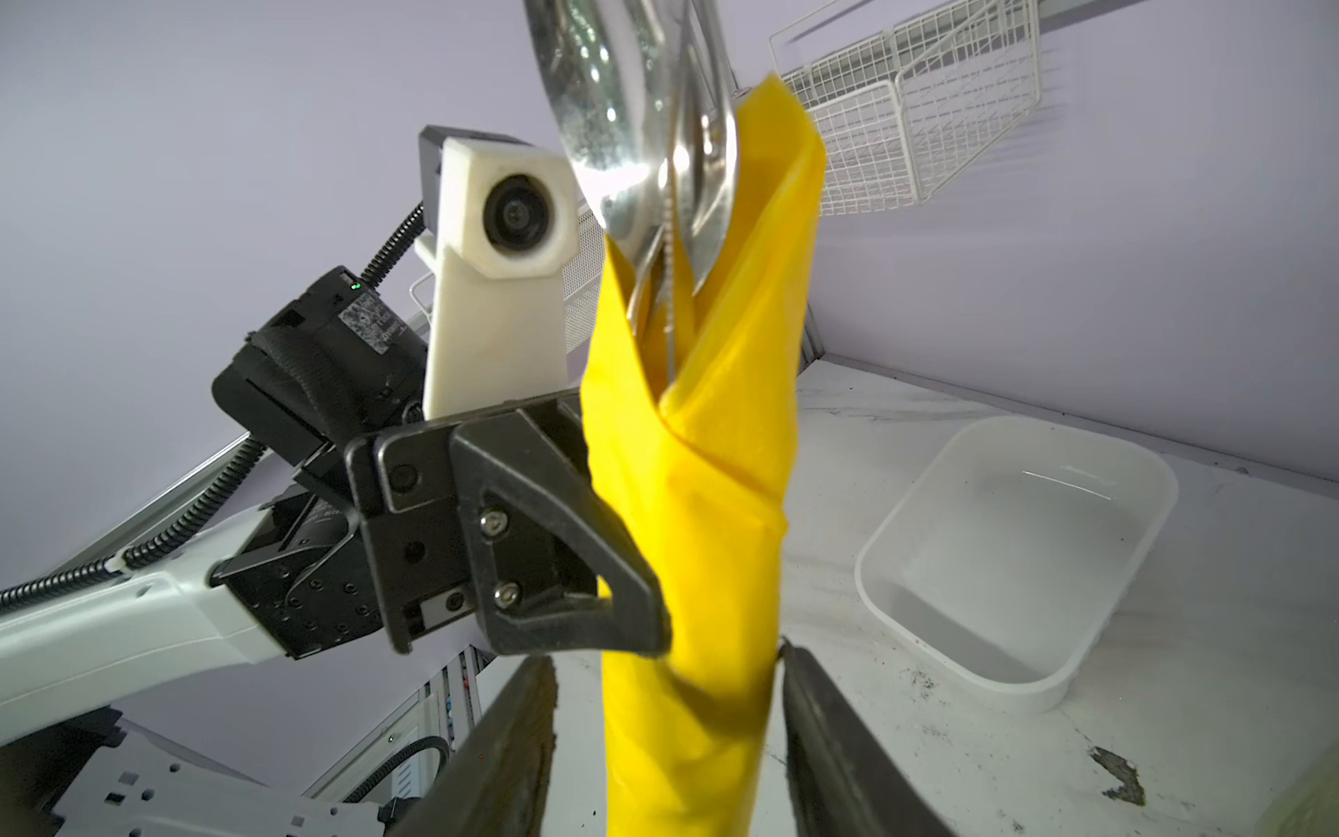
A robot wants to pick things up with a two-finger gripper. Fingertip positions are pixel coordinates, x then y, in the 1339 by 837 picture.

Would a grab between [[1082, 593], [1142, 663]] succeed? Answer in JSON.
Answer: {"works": true}

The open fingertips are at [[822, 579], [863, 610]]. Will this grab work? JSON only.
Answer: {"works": false, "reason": "finger_hits_object"}

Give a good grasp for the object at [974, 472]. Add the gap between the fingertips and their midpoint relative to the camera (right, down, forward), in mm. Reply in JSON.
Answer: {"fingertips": [[1098, 590], [1147, 617]], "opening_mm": 29, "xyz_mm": [340, 137, 346]}

